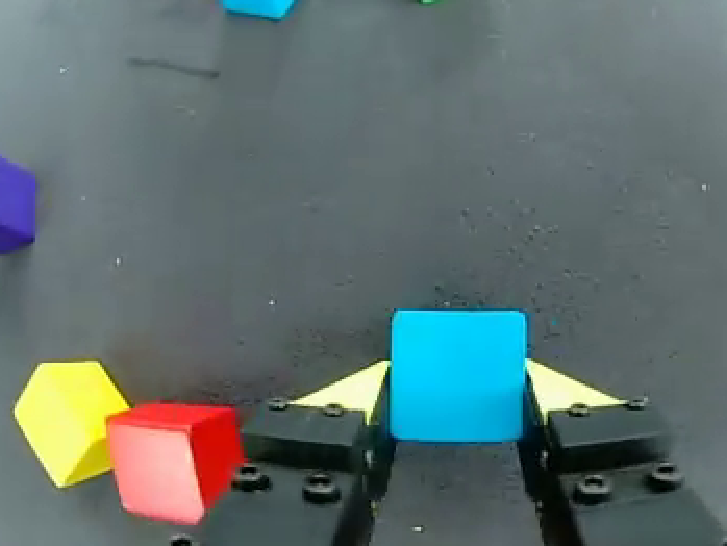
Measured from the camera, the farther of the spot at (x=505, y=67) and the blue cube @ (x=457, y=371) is the spot at (x=505, y=67).
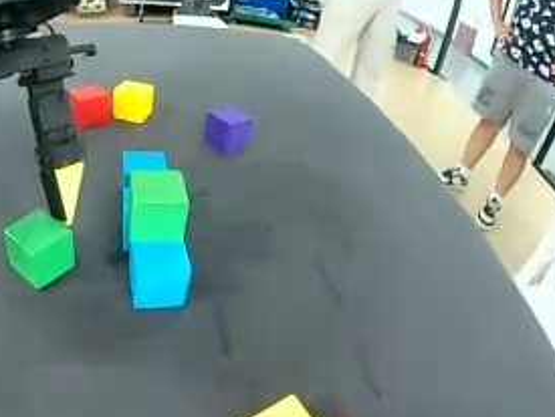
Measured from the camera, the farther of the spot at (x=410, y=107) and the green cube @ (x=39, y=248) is the spot at (x=410, y=107).
